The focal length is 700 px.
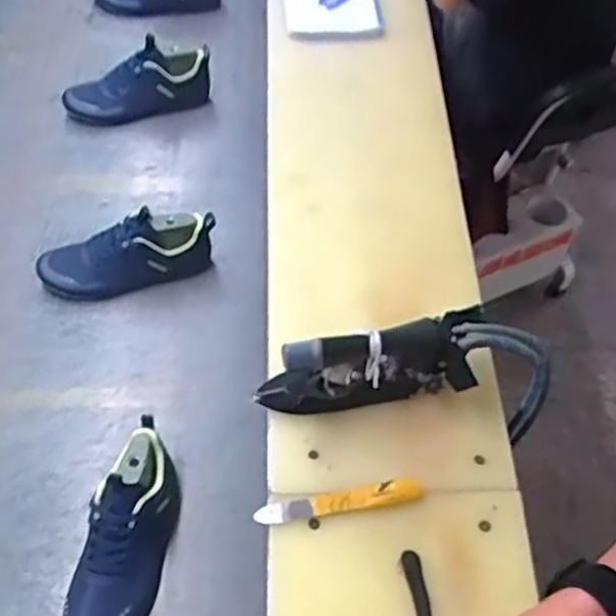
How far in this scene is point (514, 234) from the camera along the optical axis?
164.3 cm

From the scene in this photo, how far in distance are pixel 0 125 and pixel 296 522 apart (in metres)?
0.84

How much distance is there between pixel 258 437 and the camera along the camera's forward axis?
79.0cm

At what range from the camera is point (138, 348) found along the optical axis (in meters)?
0.90

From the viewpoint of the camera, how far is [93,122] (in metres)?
1.15

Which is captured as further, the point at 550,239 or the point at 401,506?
the point at 550,239

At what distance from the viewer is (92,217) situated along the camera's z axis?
3.395ft

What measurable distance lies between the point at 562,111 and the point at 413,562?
36.30 inches

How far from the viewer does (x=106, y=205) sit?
104.9 centimetres

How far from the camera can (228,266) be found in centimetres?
97.8

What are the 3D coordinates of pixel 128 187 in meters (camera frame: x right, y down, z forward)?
(-0.269, -0.176, 1.075)

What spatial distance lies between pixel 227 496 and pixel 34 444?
0.24m

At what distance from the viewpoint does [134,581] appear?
68.5cm

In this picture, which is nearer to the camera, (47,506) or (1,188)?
(47,506)

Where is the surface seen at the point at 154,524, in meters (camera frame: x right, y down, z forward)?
(-0.163, 0.229, 0.716)

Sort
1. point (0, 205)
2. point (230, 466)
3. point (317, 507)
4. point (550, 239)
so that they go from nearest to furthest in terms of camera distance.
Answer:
point (317, 507)
point (230, 466)
point (0, 205)
point (550, 239)

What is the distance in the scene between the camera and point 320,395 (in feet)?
2.41

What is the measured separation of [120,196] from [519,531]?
0.73 meters

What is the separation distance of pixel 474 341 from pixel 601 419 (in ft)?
3.63

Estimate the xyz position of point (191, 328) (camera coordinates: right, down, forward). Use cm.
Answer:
(-15.1, 3.0, 90.8)

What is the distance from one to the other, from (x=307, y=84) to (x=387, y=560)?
0.72m

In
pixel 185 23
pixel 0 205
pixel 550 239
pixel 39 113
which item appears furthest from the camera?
pixel 550 239
